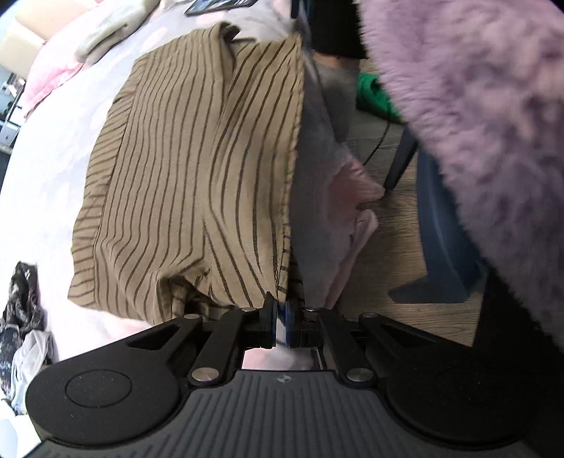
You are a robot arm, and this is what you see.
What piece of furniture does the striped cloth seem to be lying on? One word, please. Bed
Distance of the tan dark-striped cloth shirt @ <197, 169> relative to the point at <103, 71>? About 0.524 m, straight-line.
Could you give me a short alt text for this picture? A black gripper reaches toward a tan garment with dark stripes spread on a pale sheet, with a fluffy lilac fabric at the right.
Could you check which is nearer to the camera, the point at <379, 149> or the point at <203, 305>? The closer one is the point at <203, 305>.
Guess how far the tan dark-striped cloth shirt @ <197, 169> is from the lens. Looks like 0.203 m.
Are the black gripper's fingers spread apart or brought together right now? Closed, or nearly so
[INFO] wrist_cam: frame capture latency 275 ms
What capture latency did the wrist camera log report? The log reported a frame capture latency of 275 ms.
